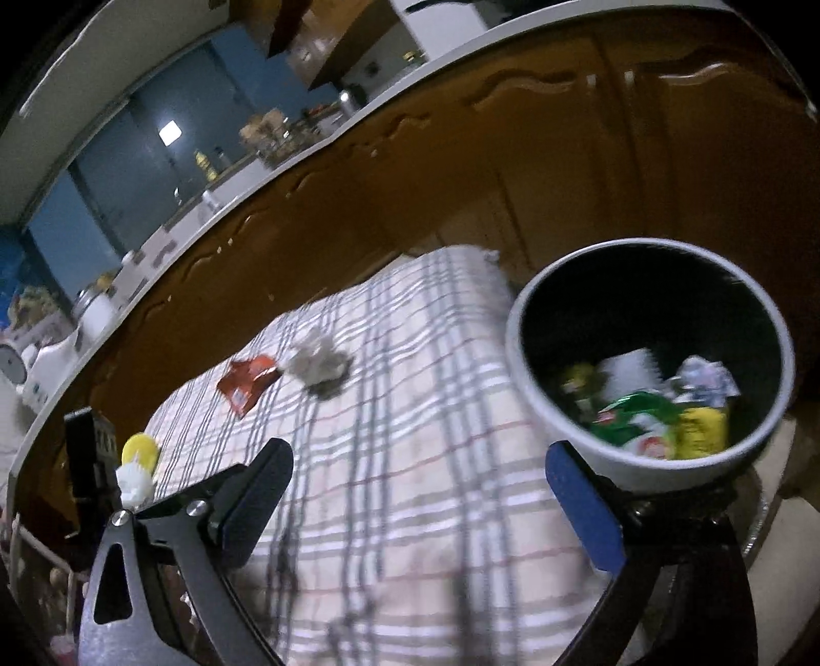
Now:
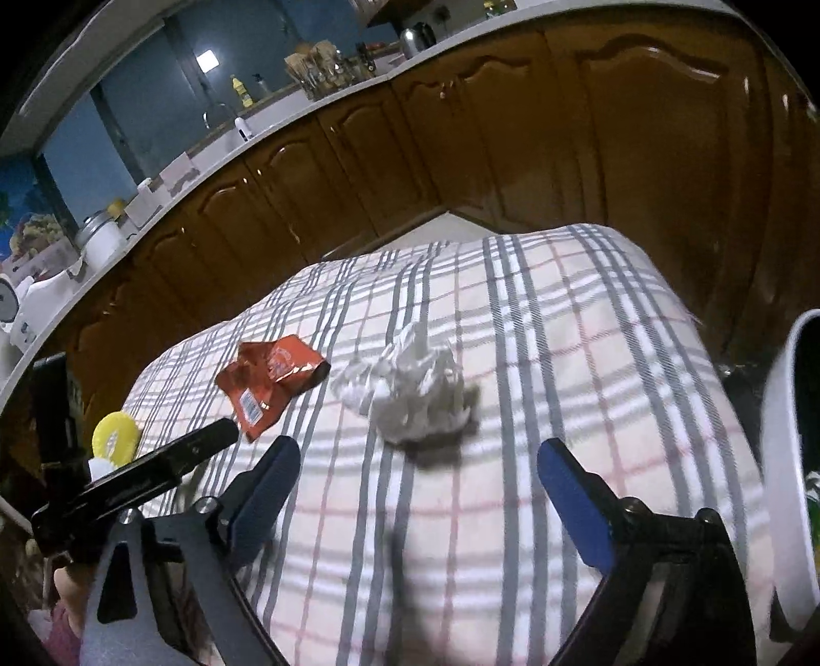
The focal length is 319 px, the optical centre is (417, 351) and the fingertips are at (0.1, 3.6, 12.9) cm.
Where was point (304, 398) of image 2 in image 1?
[270, 388]
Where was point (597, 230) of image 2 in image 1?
[444, 250]
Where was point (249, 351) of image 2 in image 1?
[237, 365]
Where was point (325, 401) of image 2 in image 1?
[281, 385]
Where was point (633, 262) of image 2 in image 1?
[456, 266]
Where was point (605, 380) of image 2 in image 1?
[413, 336]
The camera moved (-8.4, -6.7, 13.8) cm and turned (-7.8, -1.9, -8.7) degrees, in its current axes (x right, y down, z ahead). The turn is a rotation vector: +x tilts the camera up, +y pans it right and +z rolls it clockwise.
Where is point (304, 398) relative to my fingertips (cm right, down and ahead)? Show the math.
Same point in image 1: (270, 388)
Lens distortion: small
Without the rotation = (270, 388) rotated by (7.8, 1.9, 8.7) degrees = (282, 323)
Parallax in y = 323 − 398 = -75 px
Pixels from centre = 323 − 351 = -28 px
Depth = (focal length × move down − pixels from centre × move ahead) / parallax = (319 × (-6.7) − (-28) × 13.8) / (-75) = (-2137.3 − (-386.4)) / (-75) = -1750.9 / (-75) = 23.3 cm
Right of the camera ≈ -8.7 cm
Down from the camera ≈ 3.7 cm
From the fingertips = (right, down, depth) − fingertips = (-8.7, 3.7, 23.3) − (0.1, 3.6, 12.9) = (-8.8, 0.1, 10.4) cm
If I closed now, would that point be between the fingertips? no
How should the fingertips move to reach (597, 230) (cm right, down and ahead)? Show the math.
Same point in image 1: (444, 250)
Lens distortion: too large to triangulate
Estimated depth ≈ 21.7 cm
Right of the camera ≈ 14.8 cm
Down from the camera ≈ -9.9 cm
From the fingertips = (right, down, depth) − fingertips = (14.8, -9.9, 21.7) − (0.1, 3.6, 12.9) = (14.7, -13.5, 8.8) cm
If I closed now, would that point be between the fingertips? no
